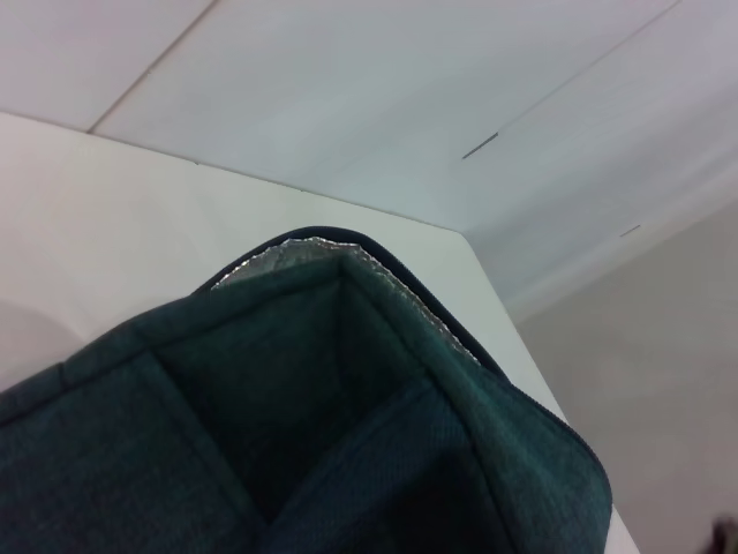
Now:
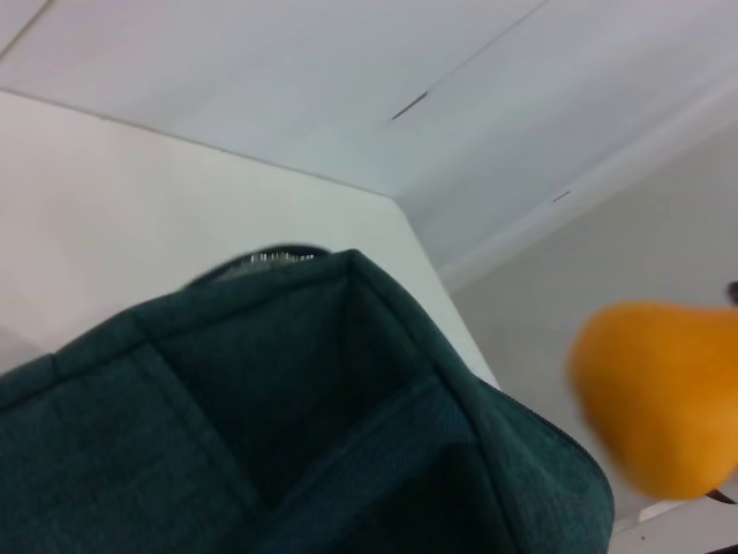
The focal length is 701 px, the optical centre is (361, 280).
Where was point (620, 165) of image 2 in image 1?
[694, 200]
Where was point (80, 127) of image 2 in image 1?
[176, 172]
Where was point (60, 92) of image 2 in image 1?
[160, 141]
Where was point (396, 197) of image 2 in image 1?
[463, 232]
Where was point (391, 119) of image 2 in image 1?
[461, 158]
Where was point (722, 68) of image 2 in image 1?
out of view
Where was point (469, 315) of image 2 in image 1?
[535, 348]
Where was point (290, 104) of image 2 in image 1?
[365, 147]
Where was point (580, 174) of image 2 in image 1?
[652, 209]
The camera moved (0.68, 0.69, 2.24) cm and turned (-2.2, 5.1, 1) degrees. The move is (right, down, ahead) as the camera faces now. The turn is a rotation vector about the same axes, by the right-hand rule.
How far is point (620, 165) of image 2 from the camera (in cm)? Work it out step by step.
In image 1: (694, 200)
Lens distortion: small
Corrected for the turn = (694, 200) rotated by (2.2, -5.1, -1) degrees = (620, 171)
Shift in y = 171 - 165 = 6 px, too small to triangulate
Depth: about 125.8 cm
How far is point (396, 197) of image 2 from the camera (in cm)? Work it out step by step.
In image 1: (463, 232)
Lens distortion: small
Corrected for the turn = (463, 232) rotated by (2.2, -5.1, -1) degrees = (399, 204)
Shift in y = 204 - 197 = 7 px, too small to triangulate
Depth: about 90.8 cm
